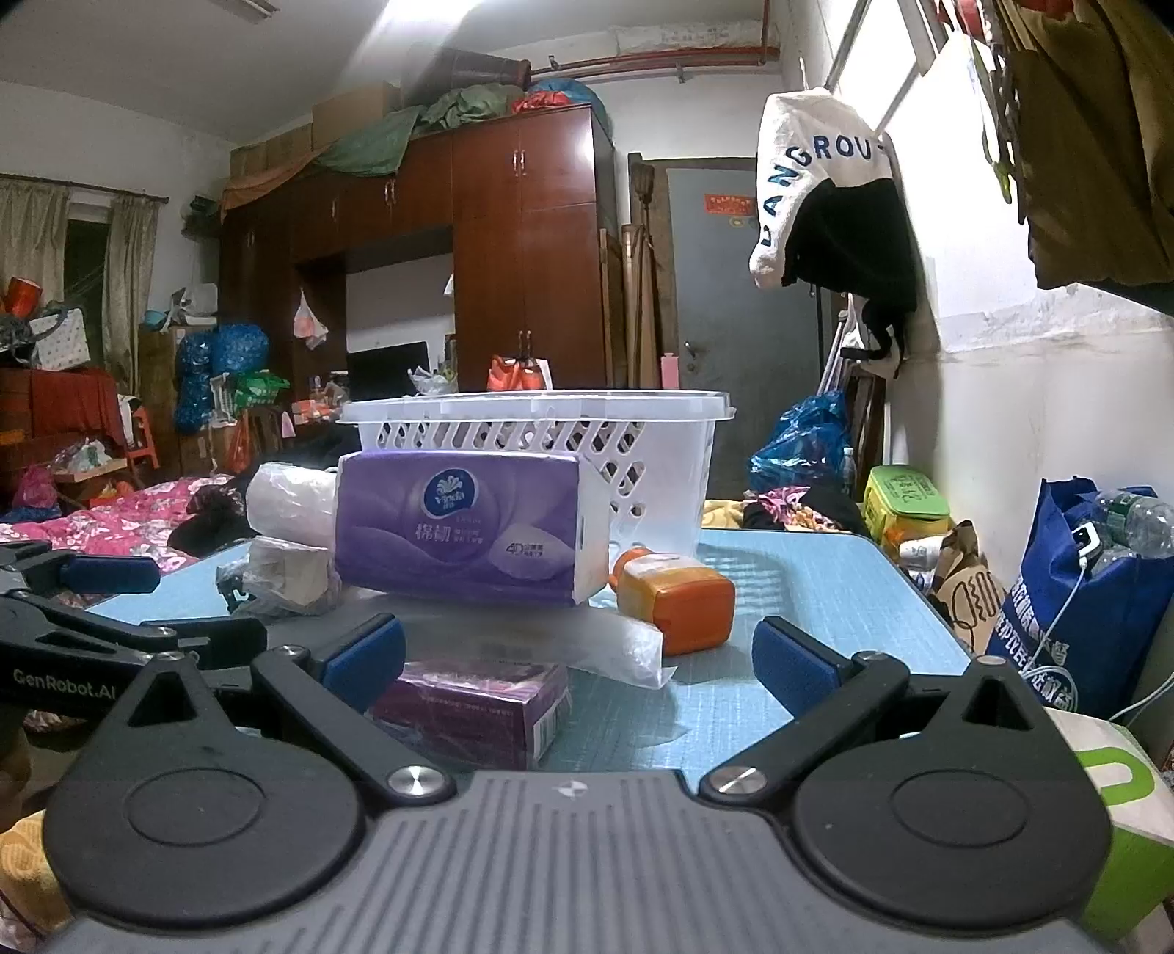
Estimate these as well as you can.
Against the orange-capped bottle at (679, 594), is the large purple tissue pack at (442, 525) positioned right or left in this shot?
left

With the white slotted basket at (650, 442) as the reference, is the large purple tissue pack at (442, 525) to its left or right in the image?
left

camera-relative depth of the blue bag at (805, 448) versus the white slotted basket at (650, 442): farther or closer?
farther

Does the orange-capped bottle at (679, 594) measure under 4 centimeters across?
No

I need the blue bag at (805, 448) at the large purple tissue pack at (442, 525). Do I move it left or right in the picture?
left

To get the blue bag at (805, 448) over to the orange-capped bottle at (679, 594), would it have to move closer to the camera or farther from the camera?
closer

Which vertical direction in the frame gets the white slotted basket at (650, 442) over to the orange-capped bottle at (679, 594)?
down

